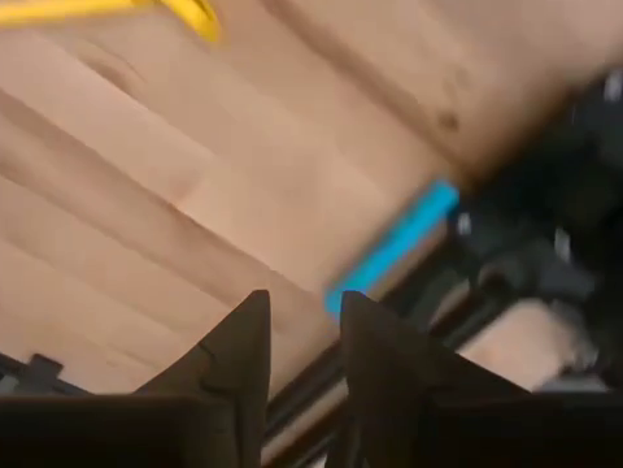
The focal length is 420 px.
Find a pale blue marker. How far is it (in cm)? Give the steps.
Position in the image: (423, 216)
Endpoints: (329, 311), (452, 187)
Size in pixels = √((452 − 329)² + (311 − 187)²) = 175 px
True size ≈ 12.6 cm
Depth = focal length × true size ÷ size in pixels = 420 × 12.6 ÷ 175 = 30.2 cm
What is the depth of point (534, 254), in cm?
27.9
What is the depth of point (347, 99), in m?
0.252
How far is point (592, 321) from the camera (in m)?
0.185
